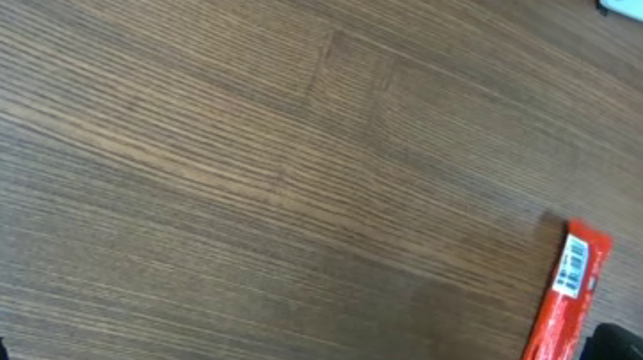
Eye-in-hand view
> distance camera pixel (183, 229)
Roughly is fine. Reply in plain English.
The distance from the camera to pixel (183, 229) is 26 centimetres.
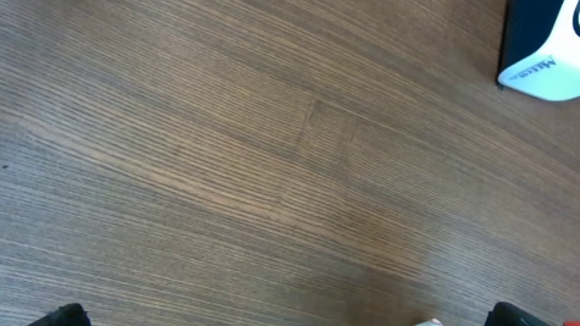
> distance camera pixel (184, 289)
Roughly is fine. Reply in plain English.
The distance from the camera to pixel (184, 289) is 25 centimetres.
